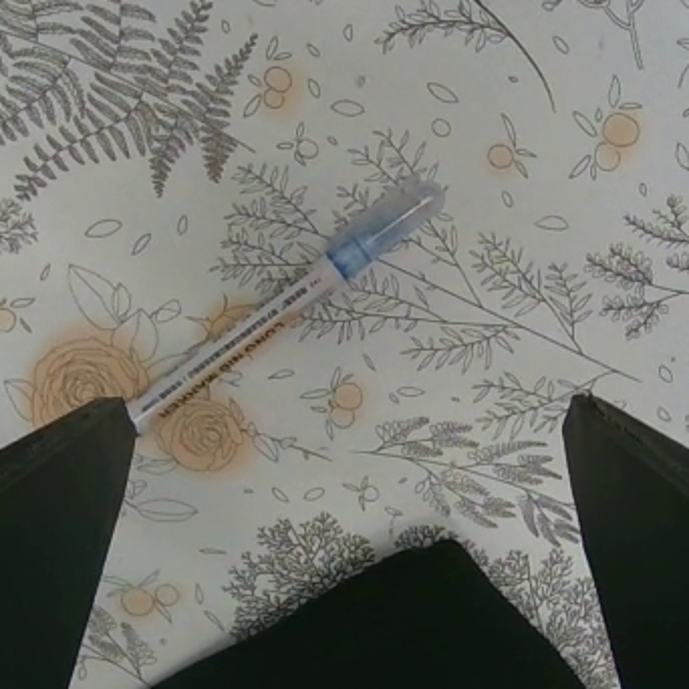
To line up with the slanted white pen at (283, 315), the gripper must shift left.
